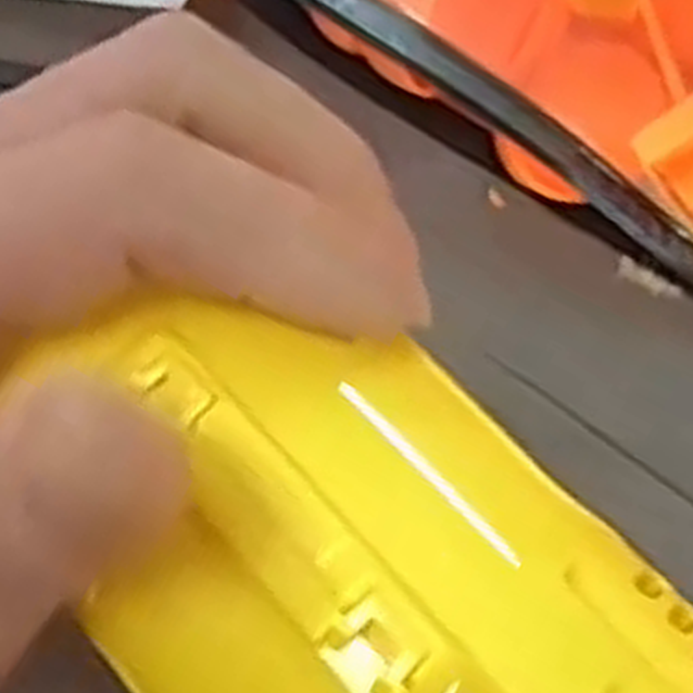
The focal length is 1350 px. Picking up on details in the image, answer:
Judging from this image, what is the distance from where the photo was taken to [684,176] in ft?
0.993

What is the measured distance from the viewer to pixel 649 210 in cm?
32.3

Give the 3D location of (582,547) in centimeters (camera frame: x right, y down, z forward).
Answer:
(2.7, 2.2, 15.7)

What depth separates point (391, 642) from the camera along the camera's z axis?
139mm

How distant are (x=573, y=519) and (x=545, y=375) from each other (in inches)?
7.03

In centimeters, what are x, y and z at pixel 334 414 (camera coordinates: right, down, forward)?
(-0.1, 0.8, 15.7)

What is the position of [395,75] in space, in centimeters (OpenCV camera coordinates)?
(1.2, -6.8, 33.4)

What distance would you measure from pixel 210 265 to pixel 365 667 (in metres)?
0.047

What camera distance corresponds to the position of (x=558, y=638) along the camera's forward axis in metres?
0.148

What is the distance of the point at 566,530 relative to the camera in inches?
6.23

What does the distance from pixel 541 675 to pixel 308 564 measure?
2.7 cm

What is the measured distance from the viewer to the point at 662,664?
15.0 cm

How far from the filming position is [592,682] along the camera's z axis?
0.146 meters

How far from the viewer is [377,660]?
5.46 inches

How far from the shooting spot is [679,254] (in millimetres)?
326
